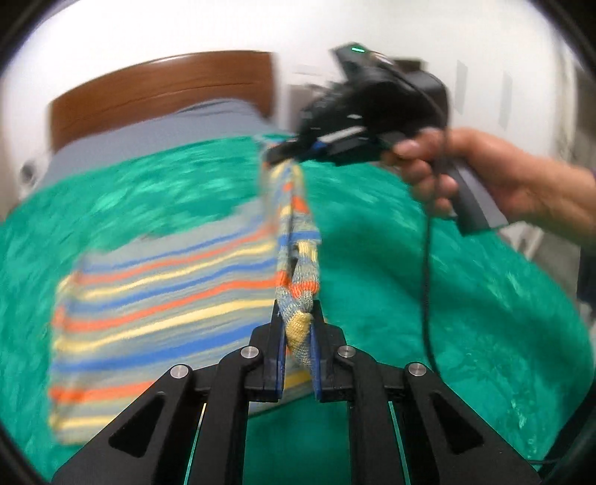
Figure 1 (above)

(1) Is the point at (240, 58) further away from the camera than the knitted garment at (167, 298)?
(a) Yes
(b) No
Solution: (a)
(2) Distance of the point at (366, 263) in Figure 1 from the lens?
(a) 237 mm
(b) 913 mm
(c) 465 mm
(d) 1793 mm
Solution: (a)
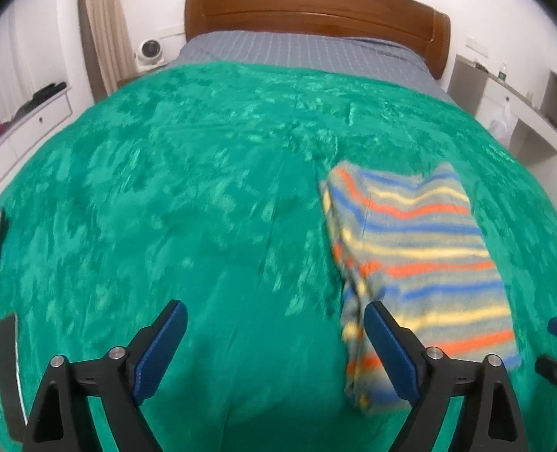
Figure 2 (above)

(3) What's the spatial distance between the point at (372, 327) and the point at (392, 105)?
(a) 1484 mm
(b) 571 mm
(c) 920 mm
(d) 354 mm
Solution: (b)
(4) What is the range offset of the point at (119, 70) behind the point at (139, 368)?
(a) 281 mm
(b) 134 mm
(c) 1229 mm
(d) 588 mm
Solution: (c)
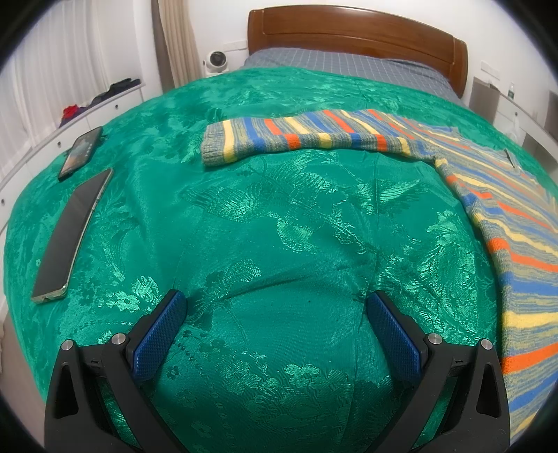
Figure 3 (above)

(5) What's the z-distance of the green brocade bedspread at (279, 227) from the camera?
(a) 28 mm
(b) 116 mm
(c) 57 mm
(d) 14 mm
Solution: (b)
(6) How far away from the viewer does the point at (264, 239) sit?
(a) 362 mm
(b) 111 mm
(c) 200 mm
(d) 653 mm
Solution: (b)
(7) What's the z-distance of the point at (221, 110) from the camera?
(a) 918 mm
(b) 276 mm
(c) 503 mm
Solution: (b)
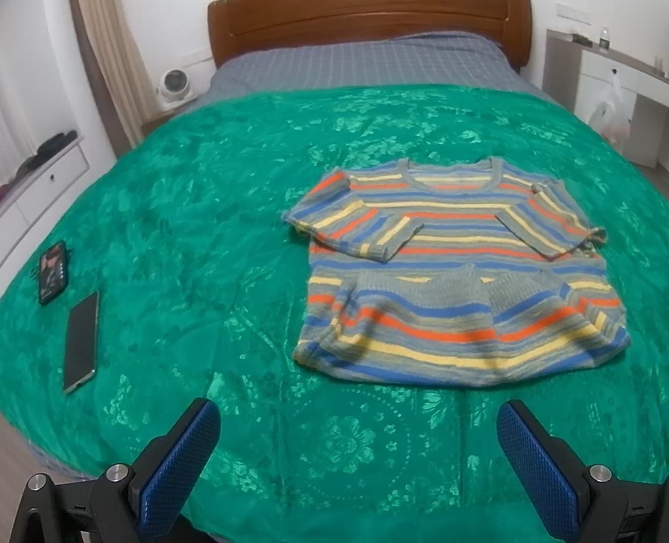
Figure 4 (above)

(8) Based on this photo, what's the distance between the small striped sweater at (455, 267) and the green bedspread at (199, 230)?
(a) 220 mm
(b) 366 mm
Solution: (b)
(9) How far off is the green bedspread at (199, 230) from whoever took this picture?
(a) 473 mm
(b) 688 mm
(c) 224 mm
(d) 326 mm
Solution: (a)
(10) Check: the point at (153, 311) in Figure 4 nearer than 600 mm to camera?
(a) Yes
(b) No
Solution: (a)
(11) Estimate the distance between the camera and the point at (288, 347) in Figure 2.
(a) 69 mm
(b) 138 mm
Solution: (b)
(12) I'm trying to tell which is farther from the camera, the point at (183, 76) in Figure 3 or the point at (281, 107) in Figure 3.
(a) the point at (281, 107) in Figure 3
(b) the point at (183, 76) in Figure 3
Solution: (b)
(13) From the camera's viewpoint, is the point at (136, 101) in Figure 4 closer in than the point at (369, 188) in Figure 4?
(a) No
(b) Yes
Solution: (a)
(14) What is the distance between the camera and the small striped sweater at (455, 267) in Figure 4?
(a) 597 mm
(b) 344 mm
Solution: (b)
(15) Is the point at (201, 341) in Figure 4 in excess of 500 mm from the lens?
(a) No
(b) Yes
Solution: (a)
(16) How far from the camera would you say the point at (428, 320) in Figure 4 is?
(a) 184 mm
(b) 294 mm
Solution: (b)
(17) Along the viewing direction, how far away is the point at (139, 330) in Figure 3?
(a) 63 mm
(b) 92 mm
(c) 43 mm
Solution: (a)
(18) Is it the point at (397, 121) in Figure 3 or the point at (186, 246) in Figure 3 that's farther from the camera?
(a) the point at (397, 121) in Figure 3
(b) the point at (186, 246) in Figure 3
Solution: (a)
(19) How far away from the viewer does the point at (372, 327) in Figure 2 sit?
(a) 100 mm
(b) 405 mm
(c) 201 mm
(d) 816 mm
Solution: (a)
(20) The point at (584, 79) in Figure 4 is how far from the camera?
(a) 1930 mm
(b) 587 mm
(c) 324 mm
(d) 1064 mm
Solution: (d)
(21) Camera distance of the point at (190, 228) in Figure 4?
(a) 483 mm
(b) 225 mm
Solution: (a)
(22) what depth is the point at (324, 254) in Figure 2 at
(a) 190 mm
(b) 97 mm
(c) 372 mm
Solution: (a)
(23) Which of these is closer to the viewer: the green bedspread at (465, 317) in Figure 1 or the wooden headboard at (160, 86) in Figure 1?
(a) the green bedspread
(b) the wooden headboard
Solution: (a)
